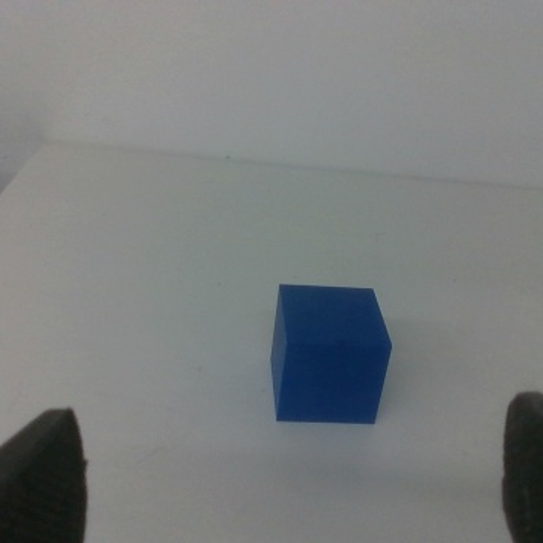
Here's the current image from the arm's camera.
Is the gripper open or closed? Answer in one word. Open
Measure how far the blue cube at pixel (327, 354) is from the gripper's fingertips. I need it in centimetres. 20.0
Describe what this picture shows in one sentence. A blue cube sits on a plain white surface in front of a white wall, with two dark gripper fingers visible at the lower left and right edges.
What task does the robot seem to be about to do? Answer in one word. Grasping
